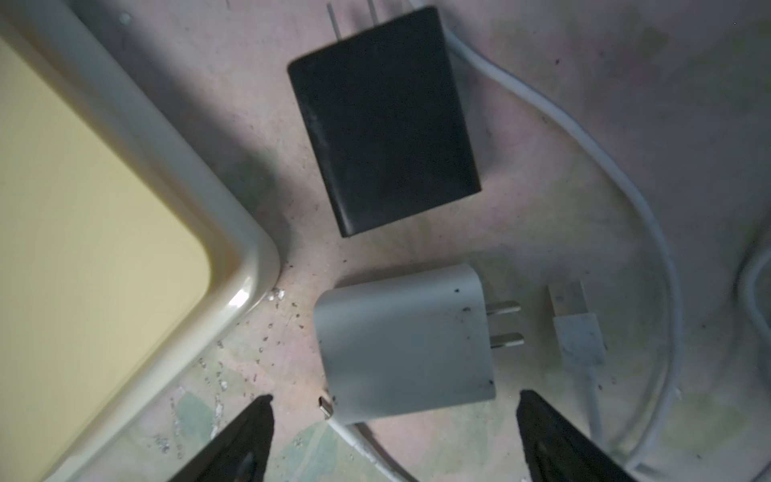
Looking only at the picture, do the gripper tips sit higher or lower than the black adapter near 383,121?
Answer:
lower
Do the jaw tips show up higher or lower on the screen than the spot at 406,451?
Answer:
higher
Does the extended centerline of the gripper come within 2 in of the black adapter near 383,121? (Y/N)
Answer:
N
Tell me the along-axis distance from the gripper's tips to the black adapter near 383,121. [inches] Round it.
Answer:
1 in
